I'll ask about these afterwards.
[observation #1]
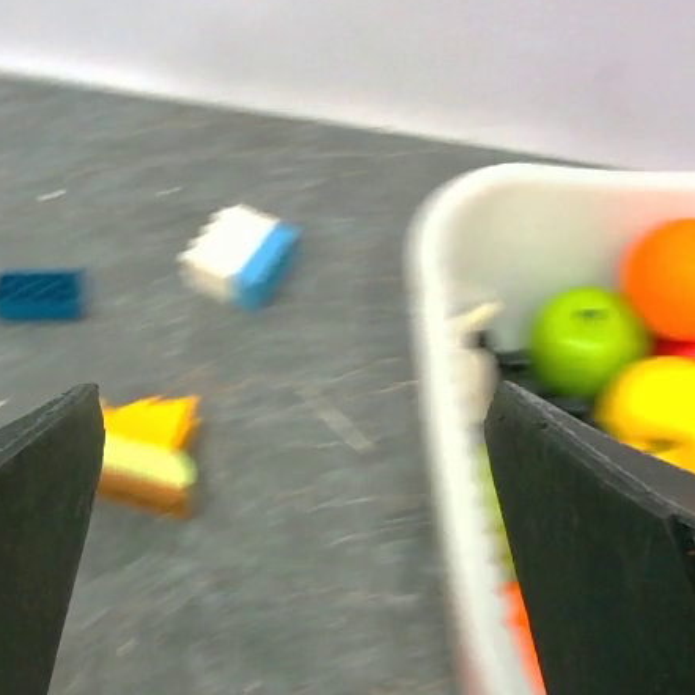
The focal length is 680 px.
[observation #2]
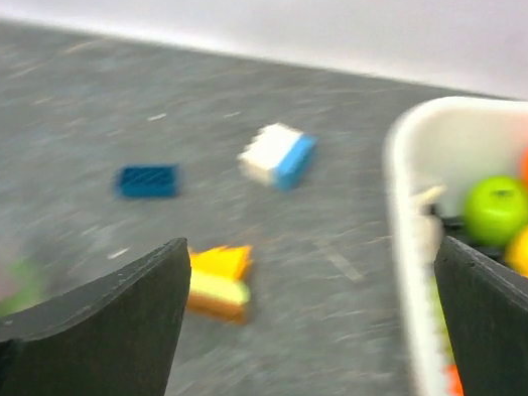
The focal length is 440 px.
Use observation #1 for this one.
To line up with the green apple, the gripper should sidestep right.
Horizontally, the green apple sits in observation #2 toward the right.
